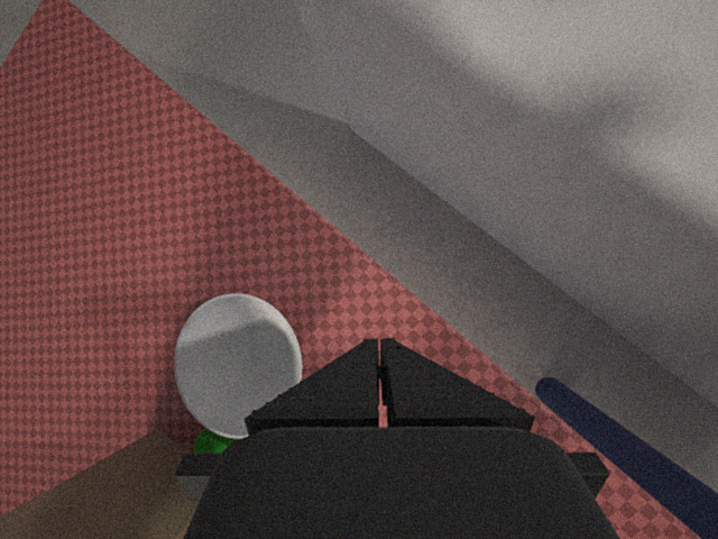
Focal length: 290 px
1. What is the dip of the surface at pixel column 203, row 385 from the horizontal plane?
60°
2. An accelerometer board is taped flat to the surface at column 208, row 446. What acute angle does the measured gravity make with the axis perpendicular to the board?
1°
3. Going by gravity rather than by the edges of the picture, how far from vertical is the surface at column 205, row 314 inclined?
28°
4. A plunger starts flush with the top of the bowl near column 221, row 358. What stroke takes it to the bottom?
5.3 centimeters
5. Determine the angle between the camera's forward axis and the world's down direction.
12°
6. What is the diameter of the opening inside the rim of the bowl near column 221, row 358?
10.8 centimeters
